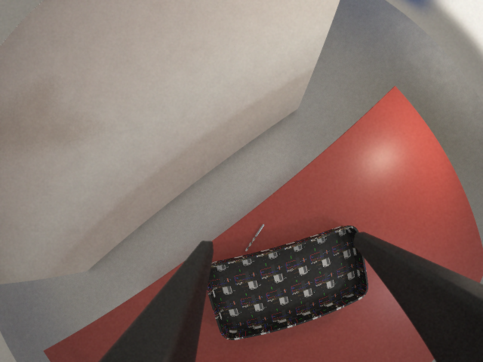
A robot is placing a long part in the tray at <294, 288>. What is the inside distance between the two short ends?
31.6cm

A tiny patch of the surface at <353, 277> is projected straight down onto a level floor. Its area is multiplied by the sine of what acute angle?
88 deg

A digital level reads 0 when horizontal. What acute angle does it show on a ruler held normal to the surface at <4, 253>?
0 deg

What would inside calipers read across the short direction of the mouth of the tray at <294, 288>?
16.2cm

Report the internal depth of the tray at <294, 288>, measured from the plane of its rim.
3.6cm

